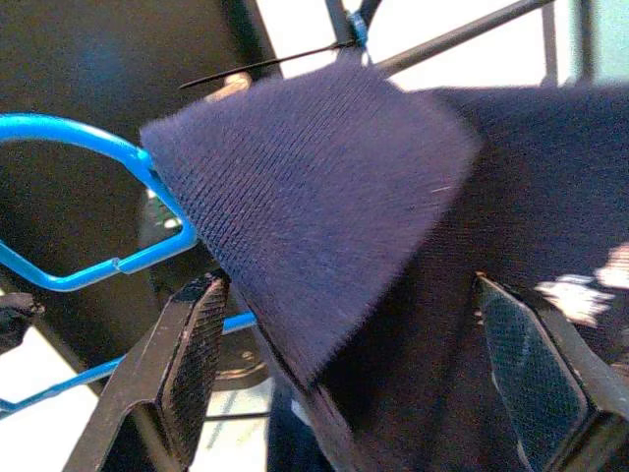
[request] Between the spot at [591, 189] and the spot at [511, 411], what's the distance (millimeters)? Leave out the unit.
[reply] 60
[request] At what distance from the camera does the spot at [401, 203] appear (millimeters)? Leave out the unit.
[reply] 100
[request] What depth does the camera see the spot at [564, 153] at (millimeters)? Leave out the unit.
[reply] 103
